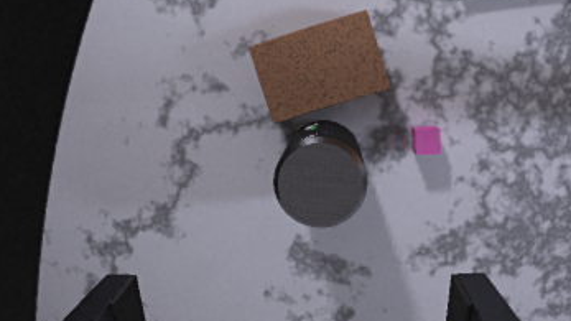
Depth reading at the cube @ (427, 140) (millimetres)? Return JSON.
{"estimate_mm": 431}
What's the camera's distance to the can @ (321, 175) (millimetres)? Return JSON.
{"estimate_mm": 361}
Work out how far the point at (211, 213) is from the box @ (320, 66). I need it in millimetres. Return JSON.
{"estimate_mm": 194}
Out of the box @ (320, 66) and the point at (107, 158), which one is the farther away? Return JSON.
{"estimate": "point at (107, 158)"}
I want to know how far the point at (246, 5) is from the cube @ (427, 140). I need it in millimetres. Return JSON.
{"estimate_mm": 219}
